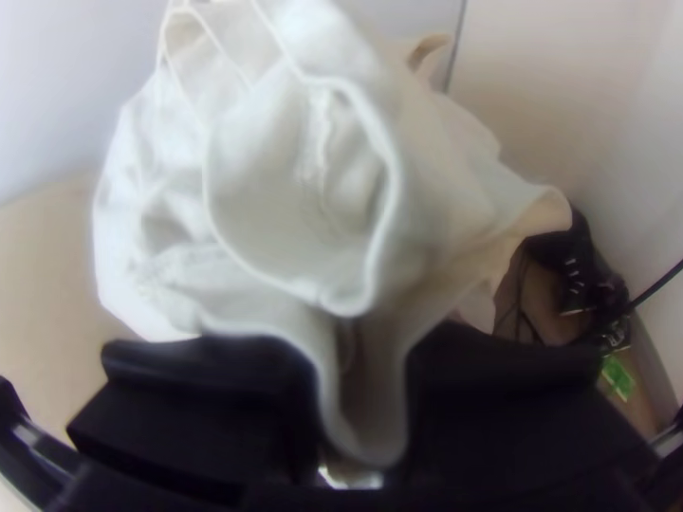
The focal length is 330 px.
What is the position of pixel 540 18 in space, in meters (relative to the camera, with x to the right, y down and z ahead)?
(0.412, -0.478, 0.442)

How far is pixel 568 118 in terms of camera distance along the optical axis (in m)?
0.742

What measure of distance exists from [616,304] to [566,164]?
670 mm

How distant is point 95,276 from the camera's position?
246 mm

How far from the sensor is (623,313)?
1.001m

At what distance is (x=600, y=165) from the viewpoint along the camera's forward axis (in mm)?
1058

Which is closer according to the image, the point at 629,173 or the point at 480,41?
the point at 480,41

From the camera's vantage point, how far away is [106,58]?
0.992ft

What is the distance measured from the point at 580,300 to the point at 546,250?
0.904 feet

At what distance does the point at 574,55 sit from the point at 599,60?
0.144 meters

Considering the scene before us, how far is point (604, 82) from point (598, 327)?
0.939 metres

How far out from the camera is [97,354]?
21.0 cm

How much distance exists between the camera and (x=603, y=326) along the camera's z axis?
0.986 m

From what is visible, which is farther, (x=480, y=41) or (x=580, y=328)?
(x=580, y=328)

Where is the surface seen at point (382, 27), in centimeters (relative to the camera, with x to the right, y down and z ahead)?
(6.3, -35.8, 41.8)

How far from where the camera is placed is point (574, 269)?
115.3 cm

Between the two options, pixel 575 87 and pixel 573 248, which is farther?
pixel 573 248

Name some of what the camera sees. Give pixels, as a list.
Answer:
- white cloth (297, 190)
